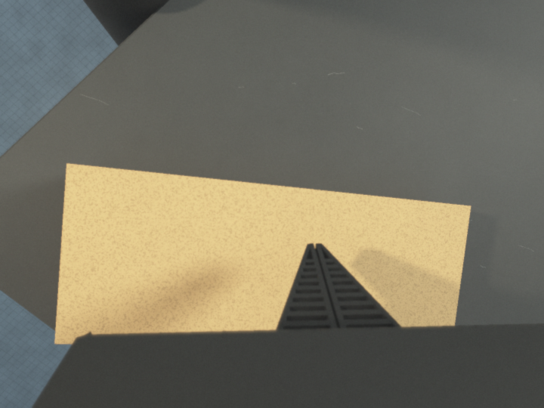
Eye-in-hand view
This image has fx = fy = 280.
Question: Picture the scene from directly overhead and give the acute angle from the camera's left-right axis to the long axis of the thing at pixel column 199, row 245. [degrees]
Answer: 6°

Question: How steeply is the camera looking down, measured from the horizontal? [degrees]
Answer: 80°

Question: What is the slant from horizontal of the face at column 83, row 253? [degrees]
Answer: 0°

